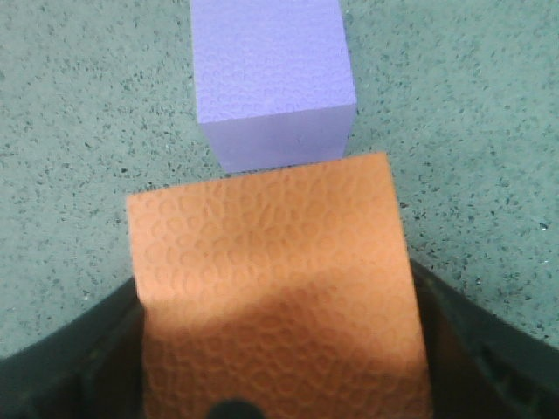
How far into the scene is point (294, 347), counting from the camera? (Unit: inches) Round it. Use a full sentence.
Relative to the camera, point (294, 347) sits at a depth of 3 inches.
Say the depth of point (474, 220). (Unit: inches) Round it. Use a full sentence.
The distance from the camera to point (474, 220) is 8 inches.
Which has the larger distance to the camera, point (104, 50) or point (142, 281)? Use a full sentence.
Comparing how far point (104, 50) and point (142, 281) are from the camera, the farther is point (104, 50).
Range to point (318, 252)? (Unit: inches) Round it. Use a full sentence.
Point (318, 252) is at a depth of 4 inches.
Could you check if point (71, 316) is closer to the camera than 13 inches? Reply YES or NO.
YES.
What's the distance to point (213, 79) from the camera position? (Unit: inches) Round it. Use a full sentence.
The image puts point (213, 79) at a depth of 7 inches.
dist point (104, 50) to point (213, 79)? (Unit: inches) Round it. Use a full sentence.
The direct distance between point (104, 50) and point (213, 79) works out to 4 inches.
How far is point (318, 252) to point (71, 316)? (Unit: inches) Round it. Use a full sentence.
The 3D distance between point (318, 252) and point (71, 316) comes to 6 inches.
